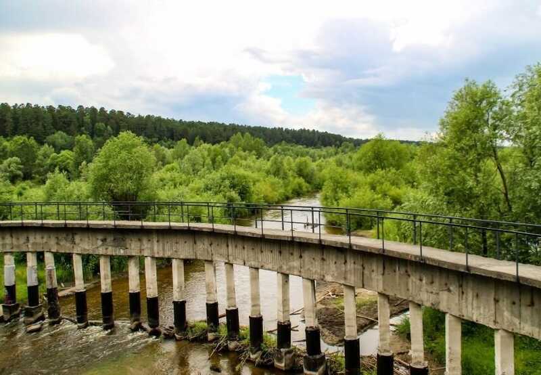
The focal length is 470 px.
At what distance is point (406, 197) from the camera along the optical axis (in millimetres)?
26797

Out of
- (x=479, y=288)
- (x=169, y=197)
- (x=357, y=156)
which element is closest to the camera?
(x=479, y=288)

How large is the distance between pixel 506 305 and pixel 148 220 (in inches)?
1207

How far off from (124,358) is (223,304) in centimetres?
702

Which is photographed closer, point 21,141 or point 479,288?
point 479,288

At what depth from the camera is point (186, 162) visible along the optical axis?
78.9 m

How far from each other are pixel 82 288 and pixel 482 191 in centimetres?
1937

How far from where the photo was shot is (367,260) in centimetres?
1584

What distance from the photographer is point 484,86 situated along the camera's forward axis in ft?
65.5

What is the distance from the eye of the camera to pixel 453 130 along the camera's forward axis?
20.4 m

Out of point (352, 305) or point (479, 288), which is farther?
point (352, 305)

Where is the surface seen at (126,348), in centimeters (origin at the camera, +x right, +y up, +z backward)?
(-654, -727, -2131)

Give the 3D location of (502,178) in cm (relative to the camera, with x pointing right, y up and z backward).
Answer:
(962, 38, -1950)

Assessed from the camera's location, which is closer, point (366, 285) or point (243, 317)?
point (366, 285)

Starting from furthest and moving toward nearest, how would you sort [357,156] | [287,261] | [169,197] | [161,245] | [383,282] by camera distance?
[357,156] > [169,197] > [161,245] > [287,261] > [383,282]

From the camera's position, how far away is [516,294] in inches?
470

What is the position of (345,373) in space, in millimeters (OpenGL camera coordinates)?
(2673, -6605, -16688)

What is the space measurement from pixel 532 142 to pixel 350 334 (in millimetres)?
10067

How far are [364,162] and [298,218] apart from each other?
22.2m

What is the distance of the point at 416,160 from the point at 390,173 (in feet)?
113

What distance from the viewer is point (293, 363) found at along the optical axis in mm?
18453

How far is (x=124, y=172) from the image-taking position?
4078cm

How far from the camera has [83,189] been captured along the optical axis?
41531mm
